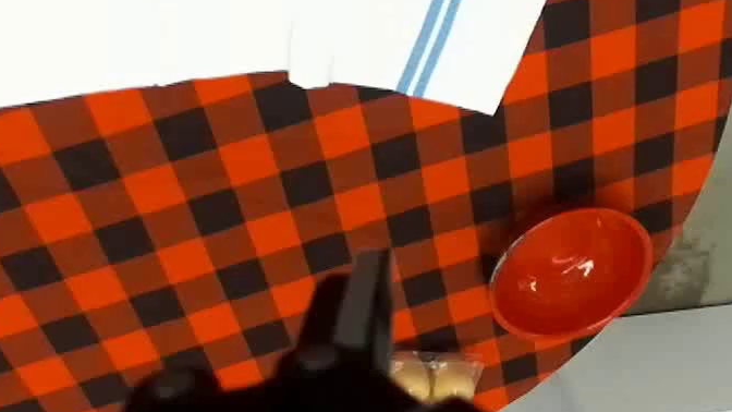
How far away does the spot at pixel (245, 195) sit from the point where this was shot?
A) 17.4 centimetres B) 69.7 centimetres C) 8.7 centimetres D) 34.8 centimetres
B
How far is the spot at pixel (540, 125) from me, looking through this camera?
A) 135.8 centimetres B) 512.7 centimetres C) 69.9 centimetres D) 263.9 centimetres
C
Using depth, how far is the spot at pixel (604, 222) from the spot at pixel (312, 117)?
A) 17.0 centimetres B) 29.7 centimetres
B
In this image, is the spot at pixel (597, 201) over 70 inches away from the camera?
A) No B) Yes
A
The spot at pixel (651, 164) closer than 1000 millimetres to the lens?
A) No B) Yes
B
